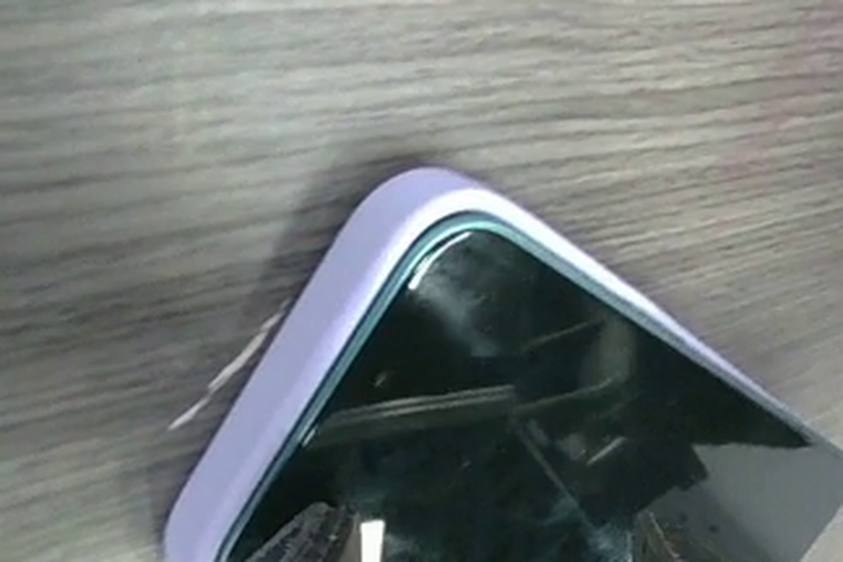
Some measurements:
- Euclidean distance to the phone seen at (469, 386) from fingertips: 22mm
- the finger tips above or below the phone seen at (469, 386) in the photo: below
